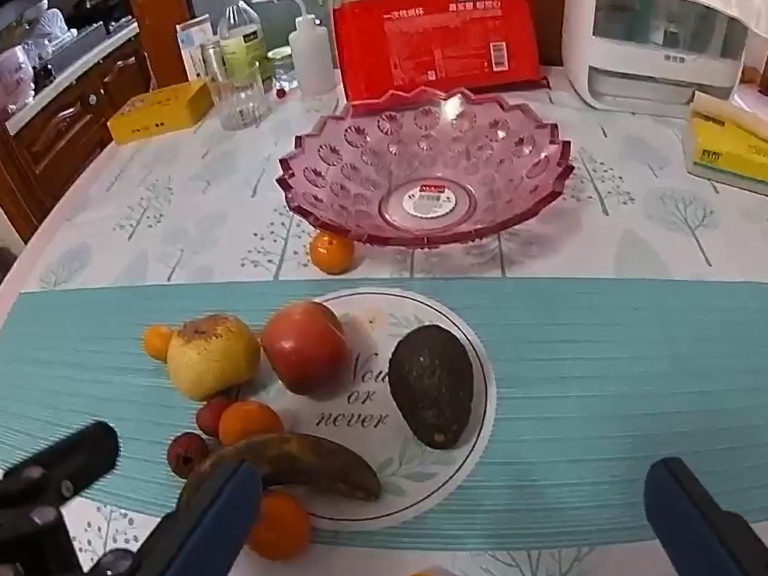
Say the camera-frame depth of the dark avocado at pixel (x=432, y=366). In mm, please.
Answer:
300 mm
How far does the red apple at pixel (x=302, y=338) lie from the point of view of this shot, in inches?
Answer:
12.1 in
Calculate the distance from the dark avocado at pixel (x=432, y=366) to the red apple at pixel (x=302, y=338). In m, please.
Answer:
0.090 m
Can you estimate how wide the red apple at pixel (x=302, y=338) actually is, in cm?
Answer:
5.6 cm
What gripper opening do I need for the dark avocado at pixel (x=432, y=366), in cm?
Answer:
5.5 cm
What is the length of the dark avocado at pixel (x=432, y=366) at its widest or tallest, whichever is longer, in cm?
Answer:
8.0 cm
